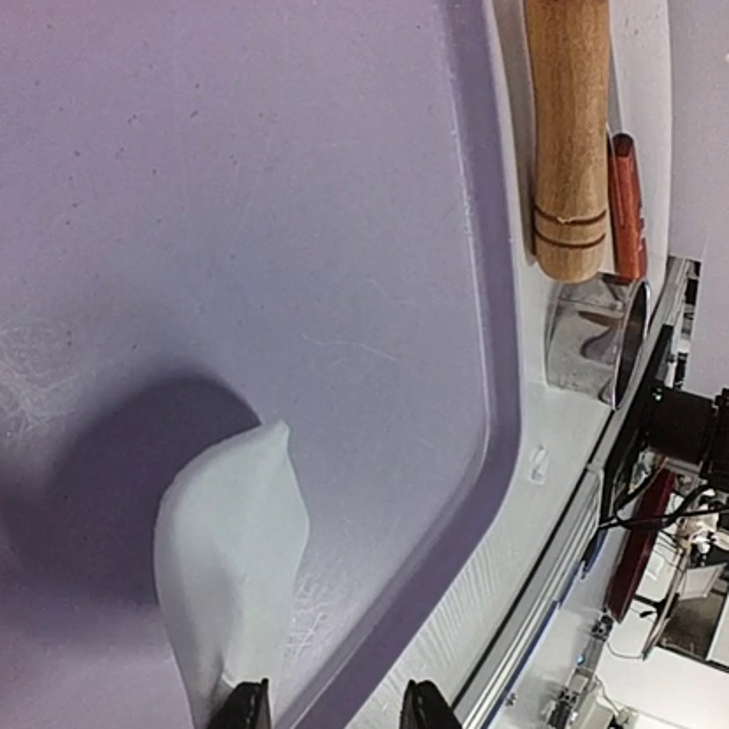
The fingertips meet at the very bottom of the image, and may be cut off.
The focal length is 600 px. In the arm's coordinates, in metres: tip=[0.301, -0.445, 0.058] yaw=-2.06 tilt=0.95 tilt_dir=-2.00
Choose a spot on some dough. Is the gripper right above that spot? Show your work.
Dough: pixel (227, 550)
Where the gripper would land: (217, 626)
Gap right in the picture ≈ 0.010 m
Gap up in the picture ≈ 0.010 m
Picture right, in the arm's axes = (cos(yaw), sin(yaw)) = (cos(-2.06), sin(-2.06)) = (-0.470, -0.883)
Picture up, in the arm's axes = (-sin(yaw), cos(yaw)) = (0.883, -0.470)
Move = gap right × picture right + gap up × picture up = 0.010 × (-0.470, -0.883) + 0.010 × (0.883, -0.470) = (0.004, -0.014) m
Goal = tip + move = (0.301, -0.445) + (0.004, -0.014) = (0.305, -0.459) m
Length of the move = √(0.004² + (-0.014)²) = 0.015 m
Lined up (within 0.02 m)? 0.015 < 0.02, so yes
